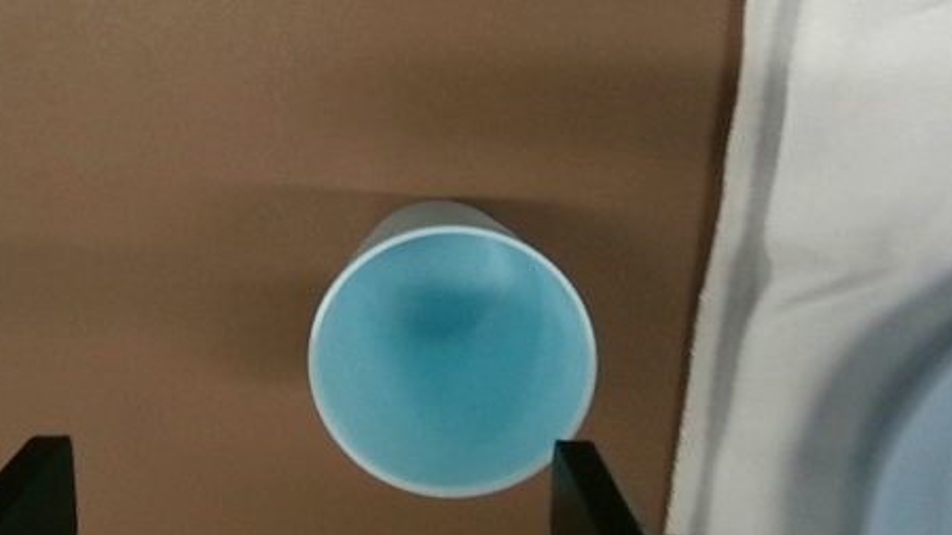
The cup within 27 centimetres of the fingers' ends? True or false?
true
